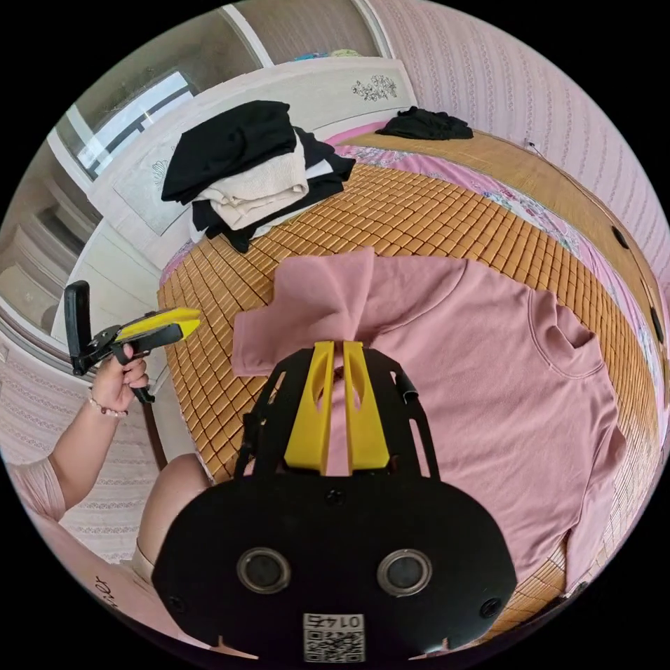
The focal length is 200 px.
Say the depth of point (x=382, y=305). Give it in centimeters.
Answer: 27.4 centimeters
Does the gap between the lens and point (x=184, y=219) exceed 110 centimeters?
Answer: no
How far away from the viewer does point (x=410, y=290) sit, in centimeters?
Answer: 27.0 centimeters
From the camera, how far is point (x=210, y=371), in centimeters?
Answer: 31.8 centimeters
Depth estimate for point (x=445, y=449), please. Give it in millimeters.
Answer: 185 millimeters
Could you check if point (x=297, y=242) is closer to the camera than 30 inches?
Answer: yes
